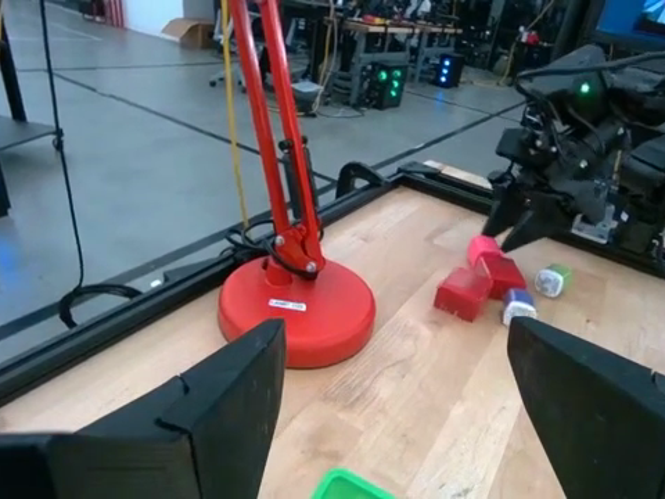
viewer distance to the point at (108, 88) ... 164.6 inches
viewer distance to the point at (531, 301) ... 17.7 inches
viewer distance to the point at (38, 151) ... 109.0 inches
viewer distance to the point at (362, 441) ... 12.5 inches
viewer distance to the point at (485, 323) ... 17.9 inches
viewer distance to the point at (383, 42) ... 196.8 inches
